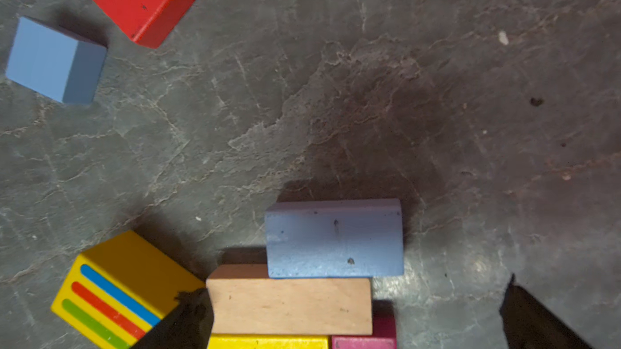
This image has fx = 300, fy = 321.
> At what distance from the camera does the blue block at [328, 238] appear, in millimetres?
129 millimeters
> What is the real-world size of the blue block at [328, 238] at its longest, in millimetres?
59 millimeters
